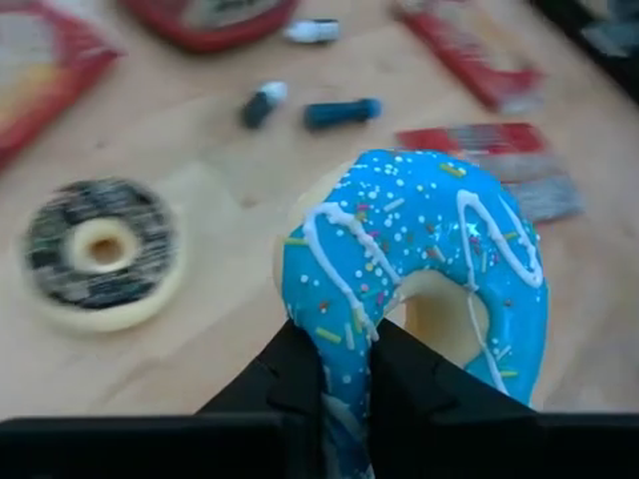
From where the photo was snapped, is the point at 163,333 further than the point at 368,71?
No

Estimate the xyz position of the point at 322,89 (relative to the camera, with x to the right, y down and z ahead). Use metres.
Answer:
(0.002, -0.124, 0.361)

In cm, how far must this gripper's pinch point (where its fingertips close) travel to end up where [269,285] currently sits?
15.8

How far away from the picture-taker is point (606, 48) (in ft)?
1.831

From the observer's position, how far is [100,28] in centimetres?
30.1

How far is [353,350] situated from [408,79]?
0.378 meters

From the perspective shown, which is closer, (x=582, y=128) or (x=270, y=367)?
(x=270, y=367)

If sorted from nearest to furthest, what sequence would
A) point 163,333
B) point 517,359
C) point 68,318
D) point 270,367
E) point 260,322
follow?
point 270,367 → point 517,359 → point 68,318 → point 163,333 → point 260,322

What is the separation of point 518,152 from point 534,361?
340 mm

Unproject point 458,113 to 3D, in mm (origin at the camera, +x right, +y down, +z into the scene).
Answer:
(131, -119, 416)

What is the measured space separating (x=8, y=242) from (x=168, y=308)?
9.0 cm

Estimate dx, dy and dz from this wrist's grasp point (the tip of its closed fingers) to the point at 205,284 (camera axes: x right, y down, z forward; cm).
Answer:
(-7.0, 0.6, 13.9)

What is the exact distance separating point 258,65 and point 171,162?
12.4cm

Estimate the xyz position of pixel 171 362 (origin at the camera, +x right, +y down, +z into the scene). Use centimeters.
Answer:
(-7.9, 6.5, 22.2)

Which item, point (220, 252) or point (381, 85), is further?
point (381, 85)

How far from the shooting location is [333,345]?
0.082 meters

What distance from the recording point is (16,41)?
25.3 cm

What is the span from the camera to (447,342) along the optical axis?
0.105 metres

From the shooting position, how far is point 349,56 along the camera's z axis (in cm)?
39.4

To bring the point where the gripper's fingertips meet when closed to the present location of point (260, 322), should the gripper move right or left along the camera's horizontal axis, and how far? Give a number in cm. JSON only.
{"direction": "left", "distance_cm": 3.8}

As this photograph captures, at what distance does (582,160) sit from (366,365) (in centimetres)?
47.3

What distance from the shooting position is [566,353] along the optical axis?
0.334m

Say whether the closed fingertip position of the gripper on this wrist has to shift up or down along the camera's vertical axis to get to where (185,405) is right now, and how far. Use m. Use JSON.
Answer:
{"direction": "down", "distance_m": 0.065}

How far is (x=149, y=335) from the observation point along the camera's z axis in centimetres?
22.4

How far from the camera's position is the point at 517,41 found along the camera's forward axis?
52.3cm

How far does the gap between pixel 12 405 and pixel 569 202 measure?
432 mm

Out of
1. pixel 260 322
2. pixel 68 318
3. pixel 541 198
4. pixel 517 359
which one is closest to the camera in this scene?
pixel 517 359
